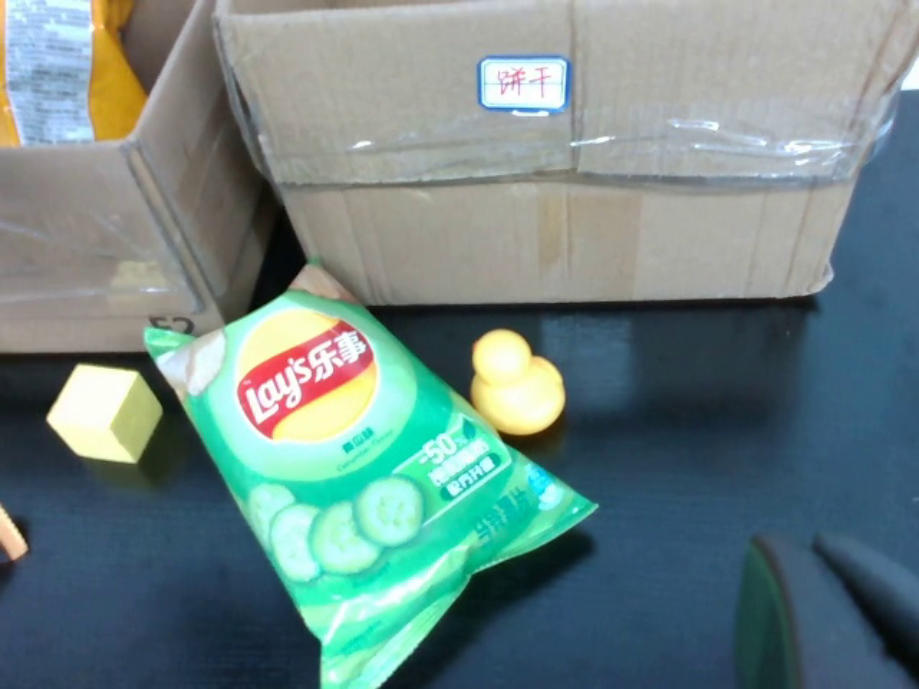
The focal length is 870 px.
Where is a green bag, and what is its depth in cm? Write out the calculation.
Position in the image: (378, 494)
Opposite edges: (236, 323), (458, 594)
Size in the image = sqrt((458 - 236)^2 + (594 - 323)^2) = 350 px
True size ≈ 15.7 cm
Distance = focal length * true size / size in the image = 870 * 15.7 / 350 = 39.0 cm
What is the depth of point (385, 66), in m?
0.371
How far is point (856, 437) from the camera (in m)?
0.422
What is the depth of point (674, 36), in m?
0.347
